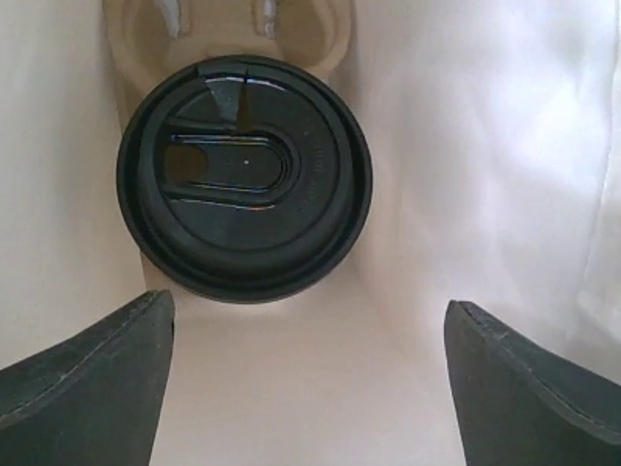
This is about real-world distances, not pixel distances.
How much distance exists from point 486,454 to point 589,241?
60 mm

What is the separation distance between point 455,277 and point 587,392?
122mm

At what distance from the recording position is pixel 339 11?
268 mm

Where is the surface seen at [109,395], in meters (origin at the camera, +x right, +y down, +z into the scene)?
(-0.034, 0.028, 0.103)

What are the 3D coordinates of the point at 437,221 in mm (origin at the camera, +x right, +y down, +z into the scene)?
(45, -4, 216)

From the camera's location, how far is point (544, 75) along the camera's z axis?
153 millimetres

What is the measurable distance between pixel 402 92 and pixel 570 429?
17.5cm

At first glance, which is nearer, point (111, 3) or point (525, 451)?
point (525, 451)

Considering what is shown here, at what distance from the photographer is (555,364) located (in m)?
0.097

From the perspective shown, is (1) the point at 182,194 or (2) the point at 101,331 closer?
(2) the point at 101,331

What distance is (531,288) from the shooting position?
16.5 centimetres

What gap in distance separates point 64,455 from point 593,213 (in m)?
0.120

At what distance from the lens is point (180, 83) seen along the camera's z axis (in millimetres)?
205

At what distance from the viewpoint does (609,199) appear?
13.6 centimetres

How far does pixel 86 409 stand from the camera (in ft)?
0.307

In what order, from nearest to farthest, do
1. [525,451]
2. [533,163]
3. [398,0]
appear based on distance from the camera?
[525,451] → [533,163] → [398,0]

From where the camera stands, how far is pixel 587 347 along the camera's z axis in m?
0.142

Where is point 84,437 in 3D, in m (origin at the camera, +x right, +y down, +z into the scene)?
(-0.035, 0.031, 0.093)

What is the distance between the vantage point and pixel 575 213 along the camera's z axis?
14.7 centimetres

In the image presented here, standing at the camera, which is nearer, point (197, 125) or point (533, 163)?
point (533, 163)

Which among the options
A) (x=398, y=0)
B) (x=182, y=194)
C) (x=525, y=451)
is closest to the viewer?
(x=525, y=451)

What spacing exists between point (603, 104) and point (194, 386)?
0.168 m

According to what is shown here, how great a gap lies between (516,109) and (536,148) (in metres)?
0.013
